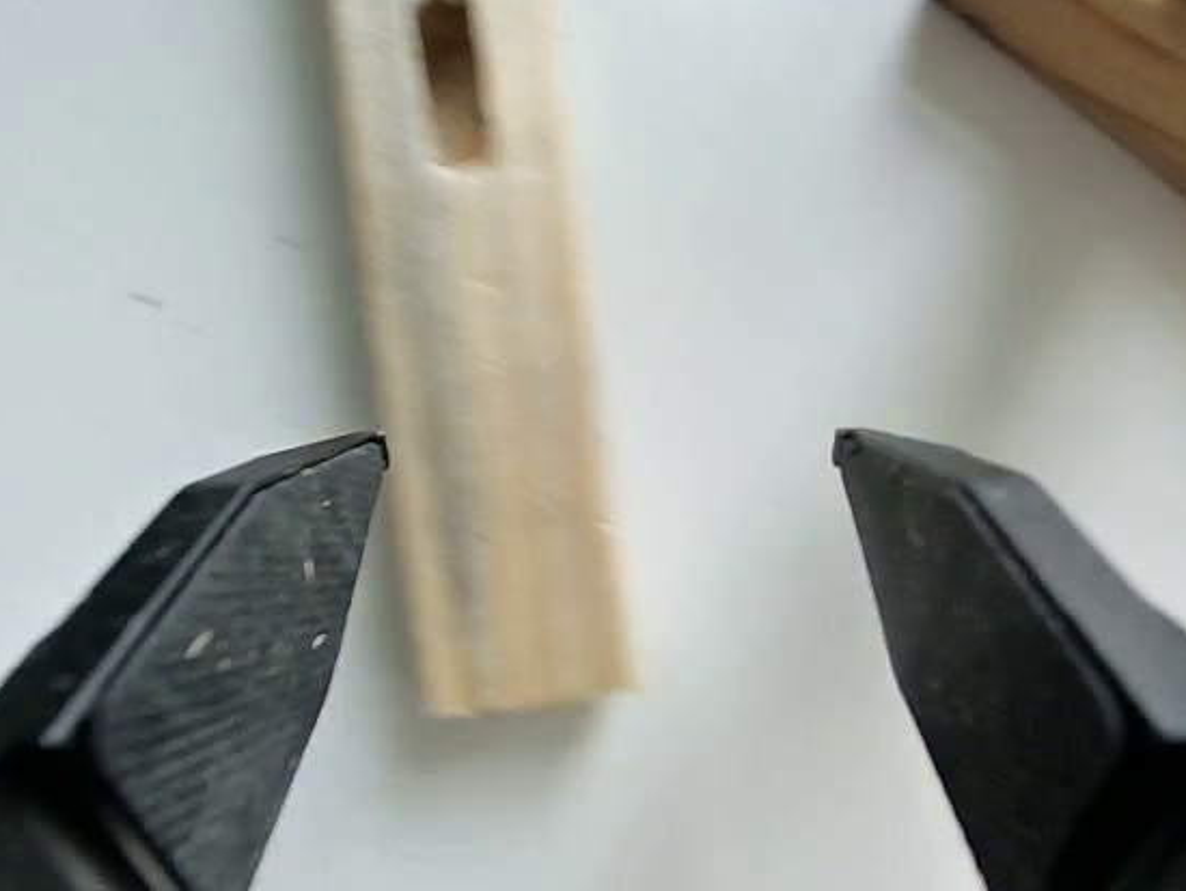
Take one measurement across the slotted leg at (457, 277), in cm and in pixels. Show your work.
True size ≈ 3.6 cm
Edges: (364, 289), (576, 264)
Size in the image = √((576 − 364)² + (289 − 264)²) = 213 px
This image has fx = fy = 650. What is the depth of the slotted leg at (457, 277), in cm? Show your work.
Distance from the camera = focal length × true size ÷ size in the image = 650 × 3.6 ÷ 213 = 11.0 cm
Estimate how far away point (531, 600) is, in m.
0.11
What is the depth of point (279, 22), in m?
0.12
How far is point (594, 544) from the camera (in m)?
0.12
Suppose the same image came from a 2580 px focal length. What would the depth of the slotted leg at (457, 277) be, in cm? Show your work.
Distance from the camera = focal length × true size ÷ size in the image = 2580 × 3.6 ÷ 213 = 43.6 cm
